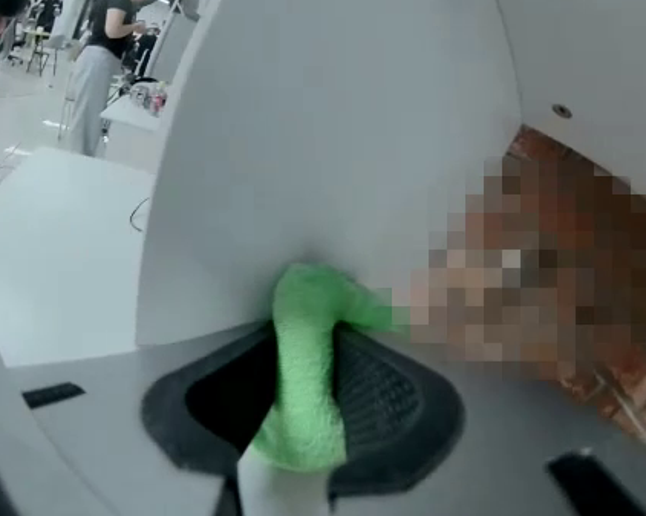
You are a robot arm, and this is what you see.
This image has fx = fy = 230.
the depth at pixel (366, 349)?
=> Depth: 0.086 m.
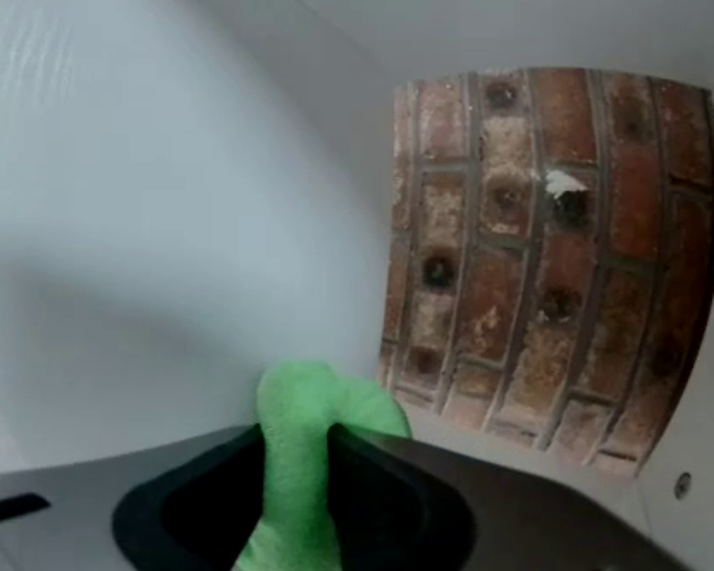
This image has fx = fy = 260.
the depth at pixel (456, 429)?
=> Depth: 0.186 m.
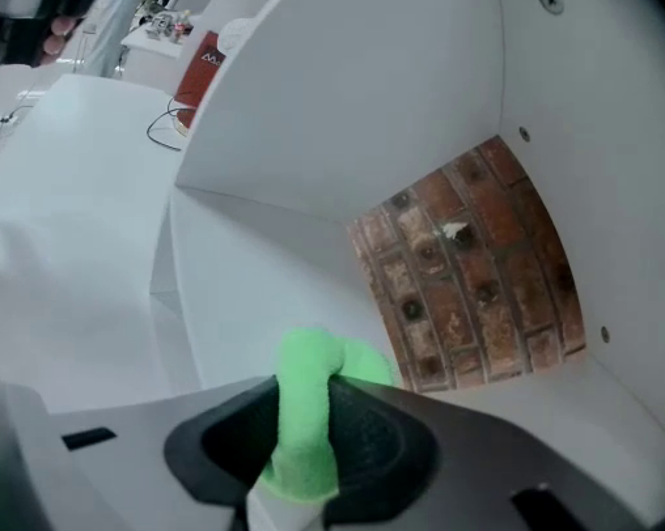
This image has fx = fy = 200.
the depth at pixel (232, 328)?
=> Depth: 0.106 m.
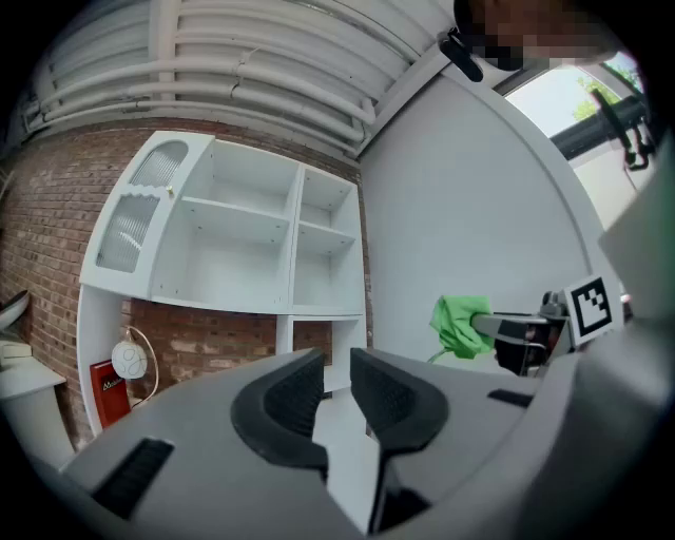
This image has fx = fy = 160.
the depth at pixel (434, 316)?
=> Depth: 0.221 m.
